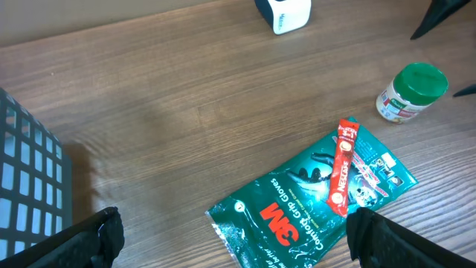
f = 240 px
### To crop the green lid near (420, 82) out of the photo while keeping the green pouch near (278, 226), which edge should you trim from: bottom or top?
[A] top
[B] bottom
[A]

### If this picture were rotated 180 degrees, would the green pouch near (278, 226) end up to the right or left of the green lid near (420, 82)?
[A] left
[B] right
[B]

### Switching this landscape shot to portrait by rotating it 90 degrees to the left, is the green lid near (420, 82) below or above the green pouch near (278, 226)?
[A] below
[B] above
[B]

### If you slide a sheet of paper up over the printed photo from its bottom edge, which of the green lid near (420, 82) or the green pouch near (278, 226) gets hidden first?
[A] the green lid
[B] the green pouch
[B]

